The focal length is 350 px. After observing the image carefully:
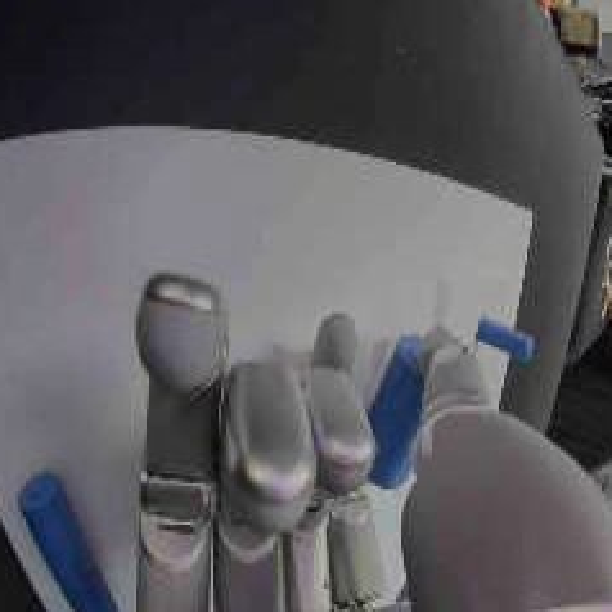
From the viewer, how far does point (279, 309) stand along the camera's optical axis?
14.1 cm

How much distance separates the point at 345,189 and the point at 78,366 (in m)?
0.115

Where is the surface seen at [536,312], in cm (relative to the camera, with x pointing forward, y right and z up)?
(35.4, 26.9, 0.5)

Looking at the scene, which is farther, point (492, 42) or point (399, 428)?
point (492, 42)

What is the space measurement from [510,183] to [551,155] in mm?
110

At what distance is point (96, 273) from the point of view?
0.326 feet

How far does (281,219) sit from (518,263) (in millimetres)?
247

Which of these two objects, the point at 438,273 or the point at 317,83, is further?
the point at 438,273

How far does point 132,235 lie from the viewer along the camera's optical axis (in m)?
0.105

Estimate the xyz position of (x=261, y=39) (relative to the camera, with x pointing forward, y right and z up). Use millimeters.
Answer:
(117, -19, 77)

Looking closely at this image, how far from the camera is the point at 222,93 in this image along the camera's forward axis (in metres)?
0.114

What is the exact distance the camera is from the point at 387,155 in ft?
0.539

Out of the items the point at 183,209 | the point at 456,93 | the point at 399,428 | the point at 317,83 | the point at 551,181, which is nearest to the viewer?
the point at 183,209

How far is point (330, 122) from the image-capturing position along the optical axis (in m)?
0.142

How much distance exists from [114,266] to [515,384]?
0.404 meters

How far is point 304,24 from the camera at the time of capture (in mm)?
125

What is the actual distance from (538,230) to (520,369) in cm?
13.7

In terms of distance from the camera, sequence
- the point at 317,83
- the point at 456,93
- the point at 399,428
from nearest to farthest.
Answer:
the point at 317,83
the point at 399,428
the point at 456,93

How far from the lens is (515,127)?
23.9 centimetres

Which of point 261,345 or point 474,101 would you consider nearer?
point 261,345

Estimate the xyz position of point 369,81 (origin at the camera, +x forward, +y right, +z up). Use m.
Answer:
(0.149, 0.024, 0.083)

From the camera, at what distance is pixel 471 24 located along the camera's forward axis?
0.182 m

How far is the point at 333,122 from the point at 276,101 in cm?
2.8
